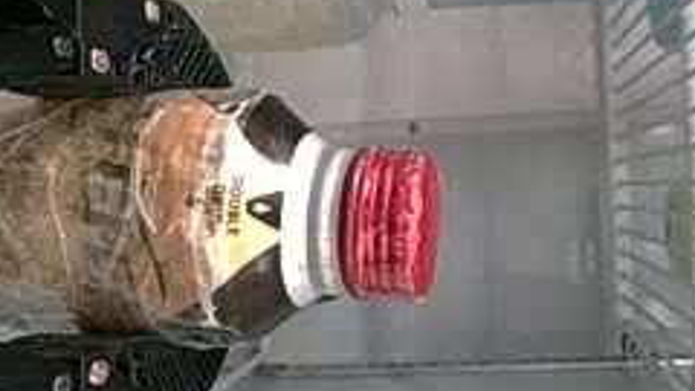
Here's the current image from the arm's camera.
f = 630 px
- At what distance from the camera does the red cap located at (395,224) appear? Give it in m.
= 0.15
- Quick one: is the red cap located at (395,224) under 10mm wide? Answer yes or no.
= No
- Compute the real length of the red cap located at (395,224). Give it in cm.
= 4
